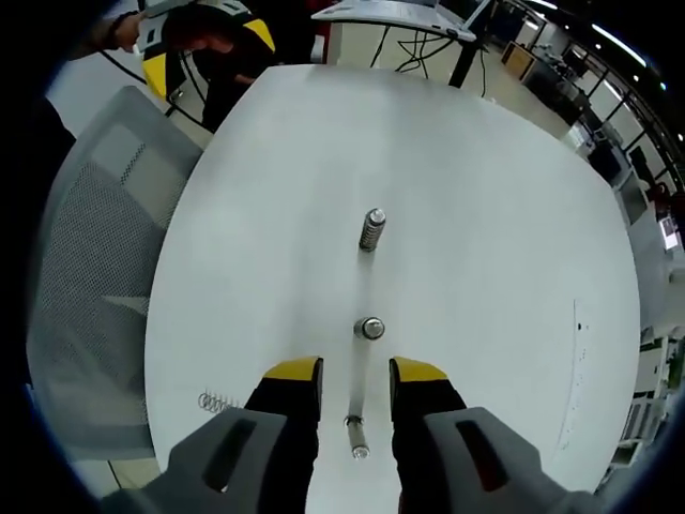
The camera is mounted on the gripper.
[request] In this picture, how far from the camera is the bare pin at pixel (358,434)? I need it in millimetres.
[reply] ~135 millimetres
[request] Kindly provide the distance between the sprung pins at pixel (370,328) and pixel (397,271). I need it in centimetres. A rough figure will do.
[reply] ~9 centimetres
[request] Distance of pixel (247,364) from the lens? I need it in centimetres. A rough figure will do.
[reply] ~17 centimetres
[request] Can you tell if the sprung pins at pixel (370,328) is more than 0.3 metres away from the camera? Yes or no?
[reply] no
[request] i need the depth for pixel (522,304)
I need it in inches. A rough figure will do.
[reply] ~8 inches
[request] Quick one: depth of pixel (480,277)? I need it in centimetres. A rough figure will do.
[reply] ~21 centimetres
